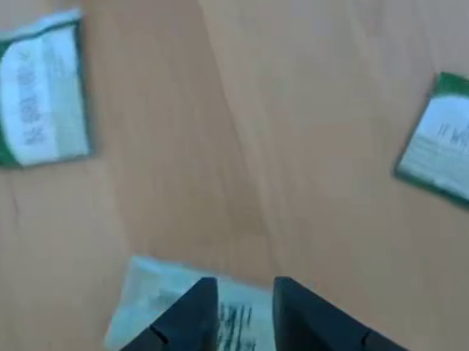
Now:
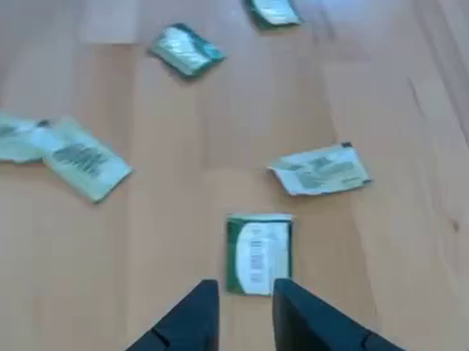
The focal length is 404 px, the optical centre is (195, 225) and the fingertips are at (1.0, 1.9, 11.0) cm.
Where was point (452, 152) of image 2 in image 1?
out of view
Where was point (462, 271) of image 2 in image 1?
[387, 35]
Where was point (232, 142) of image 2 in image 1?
out of view
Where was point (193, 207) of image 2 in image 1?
out of view
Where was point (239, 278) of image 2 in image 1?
[9, 143]
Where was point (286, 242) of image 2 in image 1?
[74, 59]
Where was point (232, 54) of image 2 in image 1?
out of view
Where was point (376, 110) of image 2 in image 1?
out of view
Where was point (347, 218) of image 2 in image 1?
[189, 3]
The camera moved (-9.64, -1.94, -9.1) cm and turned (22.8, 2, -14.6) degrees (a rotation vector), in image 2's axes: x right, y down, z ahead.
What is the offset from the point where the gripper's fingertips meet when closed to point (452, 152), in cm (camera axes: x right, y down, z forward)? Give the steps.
Same point in image 1: out of view, so can't triangulate
Depth by eye ≈ 28.7 cm
Right of the camera ≈ 18.5 cm
Down from the camera ≈ -5.3 cm
Offset = (right, down, depth) − fingertips = (18.5, -5.3, 28.7) − (1.0, 1.9, 11.0) = (17.5, -7.2, 17.7) cm
Would closing now pinch that exact spot? no
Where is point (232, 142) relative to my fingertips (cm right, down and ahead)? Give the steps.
Same point in image 1: out of view, so can't triangulate
Depth by eye ≈ 28.0 cm
Right of the camera = (x − centre x) × depth / focal length = (232 − 195) × 28.0 / 404 = 2.6 cm
Down from the camera = (y − centre y) × depth / focal length = (142 − 225) × 28.0 / 404 = -5.8 cm
Offset = (right, down, depth) − fingertips = (2.6, -5.8, 28.0) − (1.0, 1.9, 11.0) = (1.6, -7.7, 17.0) cm
Would closing now pinch that exact spot? no
